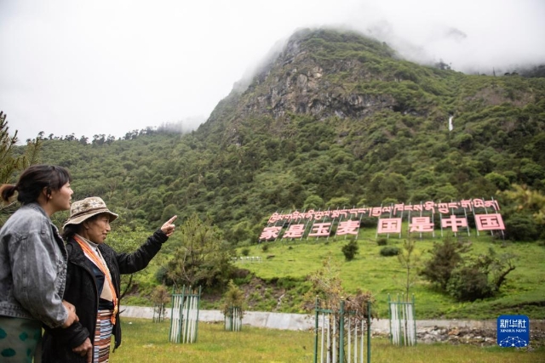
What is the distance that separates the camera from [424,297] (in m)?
20.8

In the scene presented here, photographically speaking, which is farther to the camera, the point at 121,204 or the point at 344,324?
the point at 121,204

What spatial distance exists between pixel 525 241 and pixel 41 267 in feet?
133

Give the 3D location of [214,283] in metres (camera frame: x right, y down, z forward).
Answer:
(-4.46, 7.81, 29.25)

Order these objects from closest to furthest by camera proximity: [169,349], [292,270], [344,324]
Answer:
[344,324], [169,349], [292,270]

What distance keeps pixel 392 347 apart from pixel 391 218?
35.3 metres

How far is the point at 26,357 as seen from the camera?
8.02 feet

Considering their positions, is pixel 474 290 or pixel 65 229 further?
pixel 474 290

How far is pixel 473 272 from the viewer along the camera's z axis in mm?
19531

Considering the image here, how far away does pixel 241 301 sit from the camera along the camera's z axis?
18.8 metres

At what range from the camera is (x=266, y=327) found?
21.2 meters

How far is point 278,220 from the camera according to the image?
55.6 metres

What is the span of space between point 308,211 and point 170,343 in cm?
4666

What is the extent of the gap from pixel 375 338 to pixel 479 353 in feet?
17.3

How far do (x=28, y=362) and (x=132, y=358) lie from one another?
7504 millimetres

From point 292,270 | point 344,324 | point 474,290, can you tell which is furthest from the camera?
point 292,270

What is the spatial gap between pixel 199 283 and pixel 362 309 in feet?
76.5

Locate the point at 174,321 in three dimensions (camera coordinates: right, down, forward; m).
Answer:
(-3.32, 4.78, 13.02)

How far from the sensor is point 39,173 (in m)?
2.74

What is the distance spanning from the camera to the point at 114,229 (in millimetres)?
20047

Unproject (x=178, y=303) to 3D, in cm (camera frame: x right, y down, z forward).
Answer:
(-320, 414, 1300)

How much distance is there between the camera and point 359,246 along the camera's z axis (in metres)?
37.4

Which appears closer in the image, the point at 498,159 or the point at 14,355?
the point at 14,355
